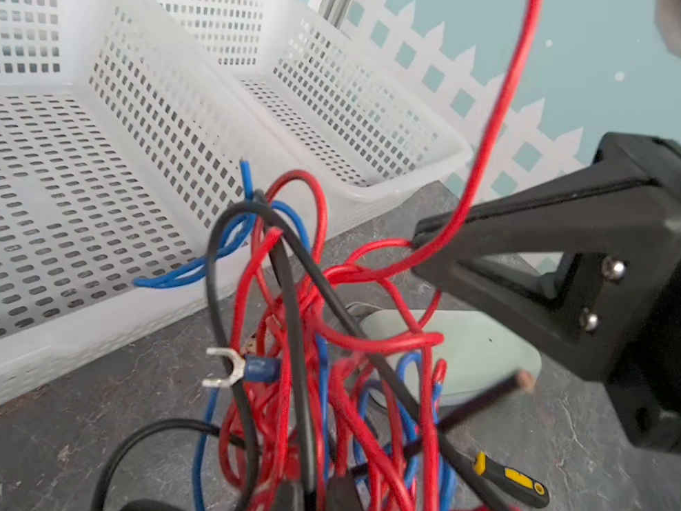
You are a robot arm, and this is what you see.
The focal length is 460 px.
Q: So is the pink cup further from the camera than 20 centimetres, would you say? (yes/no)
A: Pink cup not visible.
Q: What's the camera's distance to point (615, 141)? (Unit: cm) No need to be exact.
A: ~19 centimetres.
